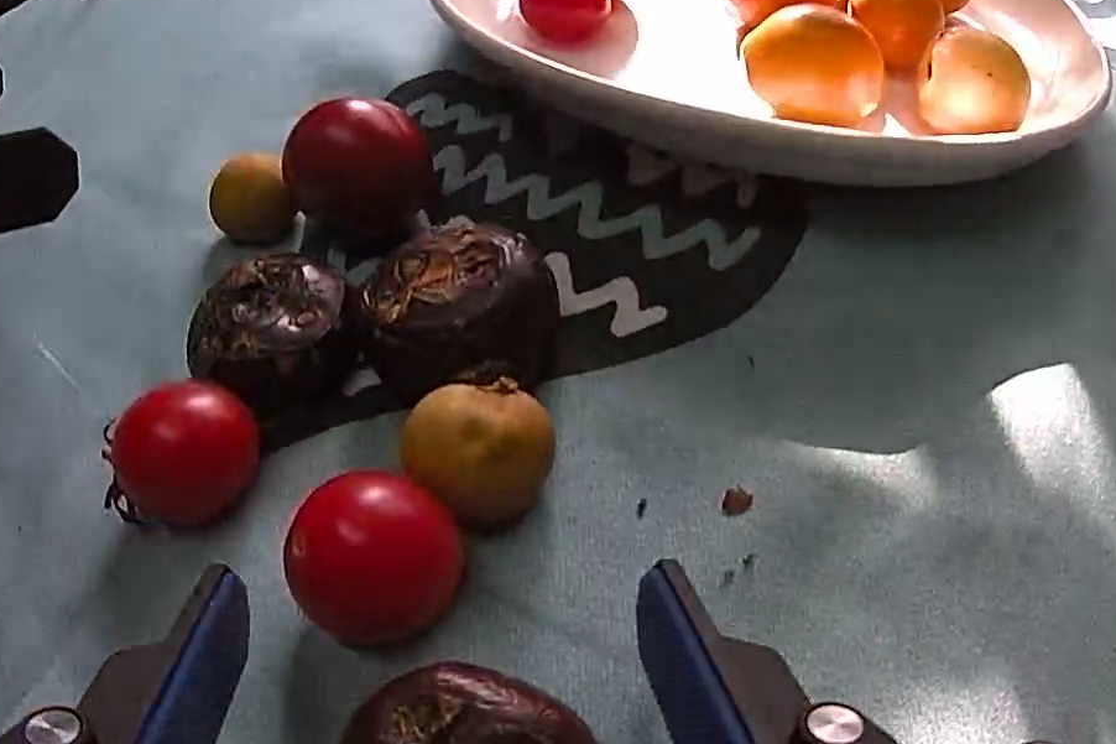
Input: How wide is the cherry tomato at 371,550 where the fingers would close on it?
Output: About 3.0 centimeters across.
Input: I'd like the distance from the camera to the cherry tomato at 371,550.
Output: Close to 12.1 centimeters.
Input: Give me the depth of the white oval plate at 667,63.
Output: It's about 23.0 centimeters away.
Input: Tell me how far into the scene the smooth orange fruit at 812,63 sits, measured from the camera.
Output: About 17.5 centimeters from the camera.
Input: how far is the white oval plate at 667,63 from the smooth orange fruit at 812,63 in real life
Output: It comes to 6.4 centimeters.
